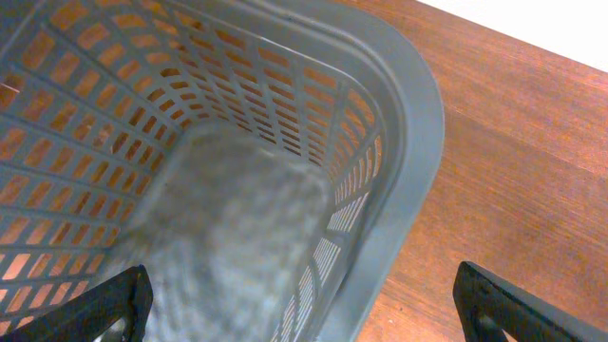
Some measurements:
The grey basket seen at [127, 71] — how much sideways and how much up or down to line up?
Answer: Left by 17.6 cm and up by 2.8 cm
How deep is the grey basket relative to the fingertips, in the gripper's pointing direction?
Answer: 24.6 cm
